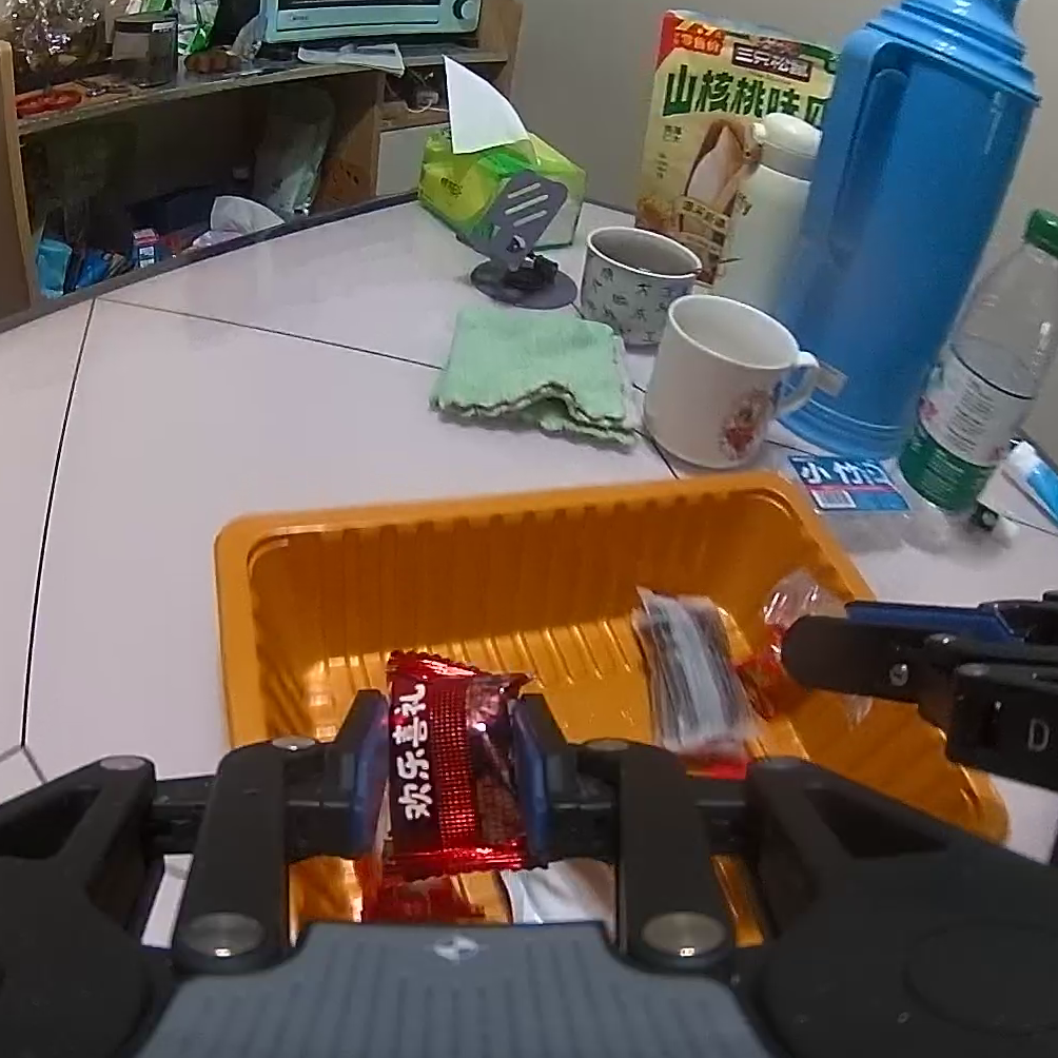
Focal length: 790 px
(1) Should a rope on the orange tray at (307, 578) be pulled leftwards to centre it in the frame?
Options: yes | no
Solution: no
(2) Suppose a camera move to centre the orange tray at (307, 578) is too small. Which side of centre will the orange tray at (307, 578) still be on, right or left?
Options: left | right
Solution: left
